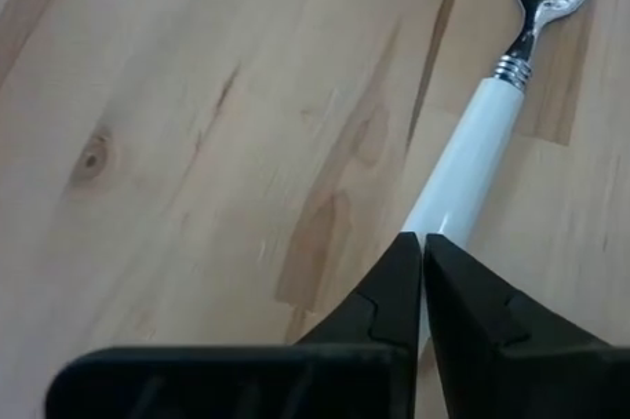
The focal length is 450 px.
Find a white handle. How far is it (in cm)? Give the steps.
Pixel: (443, 214)
Endpoints: (442, 153), (493, 179)
Size in pixels = sqrt((493 - 442)**2 + (179 - 153)**2) = 57 px
Real size ~ 1.5 cm
Distance = focal length * real size / size in pixels = 450 * 1.5 / 57 = 11.8 cm
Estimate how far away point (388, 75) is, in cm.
13.2
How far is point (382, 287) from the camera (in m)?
0.075
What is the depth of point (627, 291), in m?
0.118
